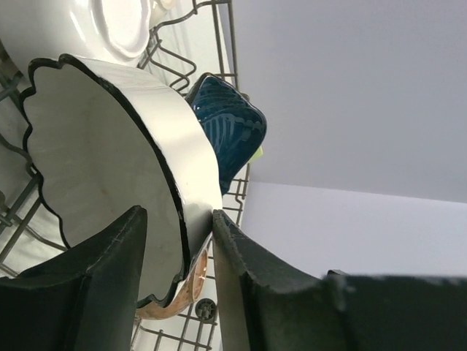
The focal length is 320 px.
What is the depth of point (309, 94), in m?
0.752
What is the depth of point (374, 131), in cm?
80.6
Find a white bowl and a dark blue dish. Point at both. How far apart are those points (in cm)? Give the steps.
White bowl: pixel (117, 145), depth ≈ 17.8 cm
Dark blue dish: pixel (233, 122), depth ≈ 35.9 cm
Offset across the image ≈ 10.3 cm
Depth offset = 35.9 - 17.8 = 18.1 cm
Distance = √(offset across the image² + depth offset²) = √(10.3² + 18.1²) = 20.8 cm
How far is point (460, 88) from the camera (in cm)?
63.7
